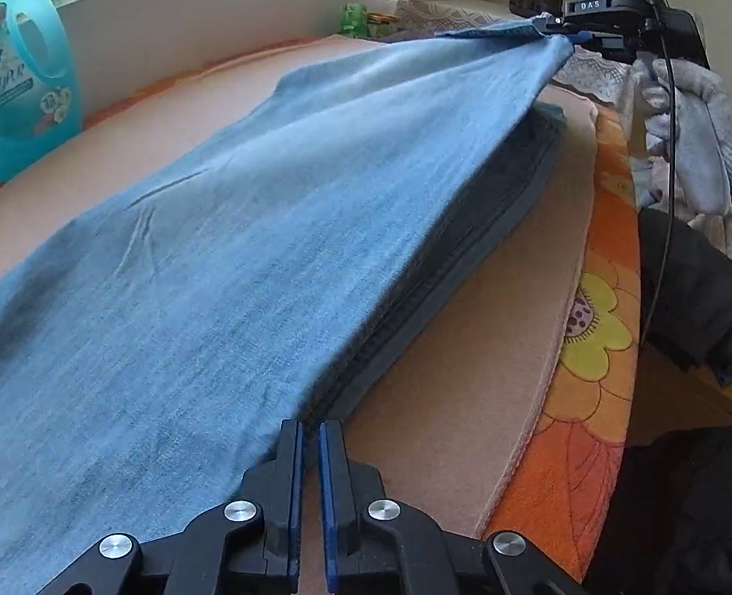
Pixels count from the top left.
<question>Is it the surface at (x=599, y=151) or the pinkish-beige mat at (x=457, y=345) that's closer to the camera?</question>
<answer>It looks like the pinkish-beige mat at (x=457, y=345) is nearer.</answer>
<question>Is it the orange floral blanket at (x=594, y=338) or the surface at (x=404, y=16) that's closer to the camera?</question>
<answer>It looks like the orange floral blanket at (x=594, y=338) is nearer.</answer>
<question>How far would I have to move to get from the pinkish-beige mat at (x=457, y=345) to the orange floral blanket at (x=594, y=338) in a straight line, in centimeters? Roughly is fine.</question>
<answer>About 8cm.</answer>
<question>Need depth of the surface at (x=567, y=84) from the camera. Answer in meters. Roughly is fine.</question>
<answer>The depth is 0.88m.</answer>
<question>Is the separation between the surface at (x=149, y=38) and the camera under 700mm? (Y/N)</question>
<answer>Y</answer>
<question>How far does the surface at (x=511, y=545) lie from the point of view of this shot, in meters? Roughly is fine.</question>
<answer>Roughly 0.07m from the viewpoint.</answer>
